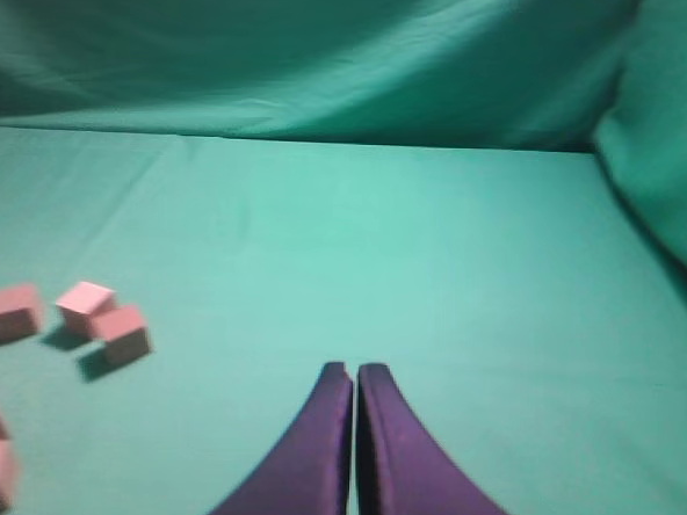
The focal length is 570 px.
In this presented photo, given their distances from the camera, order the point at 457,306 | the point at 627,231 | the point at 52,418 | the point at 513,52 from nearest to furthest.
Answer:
the point at 52,418
the point at 457,306
the point at 627,231
the point at 513,52

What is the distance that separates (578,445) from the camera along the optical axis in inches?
14.29

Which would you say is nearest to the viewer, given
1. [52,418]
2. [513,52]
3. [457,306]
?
[52,418]

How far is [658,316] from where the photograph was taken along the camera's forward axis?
17.46 inches

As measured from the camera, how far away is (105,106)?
725 millimetres

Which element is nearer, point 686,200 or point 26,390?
point 26,390

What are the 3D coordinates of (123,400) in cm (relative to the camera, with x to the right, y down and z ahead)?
(-15.0, 9.7, 39.9)

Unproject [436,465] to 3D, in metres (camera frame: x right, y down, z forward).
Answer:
(0.013, 0.029, 0.080)

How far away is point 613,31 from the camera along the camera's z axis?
0.601 meters

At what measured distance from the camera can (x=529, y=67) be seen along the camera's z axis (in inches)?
25.01

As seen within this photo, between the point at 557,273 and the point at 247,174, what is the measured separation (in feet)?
1.127

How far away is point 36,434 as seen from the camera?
38.0cm

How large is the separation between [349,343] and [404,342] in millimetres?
41

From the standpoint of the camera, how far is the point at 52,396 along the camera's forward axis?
1.327ft

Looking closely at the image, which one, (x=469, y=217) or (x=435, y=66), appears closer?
(x=469, y=217)

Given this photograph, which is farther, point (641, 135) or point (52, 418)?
point (641, 135)

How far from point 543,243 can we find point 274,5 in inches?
15.09

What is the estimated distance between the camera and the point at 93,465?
0.362m

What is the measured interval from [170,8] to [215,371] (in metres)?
0.433

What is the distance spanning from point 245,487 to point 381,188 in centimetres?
53.8

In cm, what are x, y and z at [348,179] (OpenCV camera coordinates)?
(0.6, -8.6, 61.8)

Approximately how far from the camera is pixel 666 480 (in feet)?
1.123

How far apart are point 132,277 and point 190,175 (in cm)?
17.6
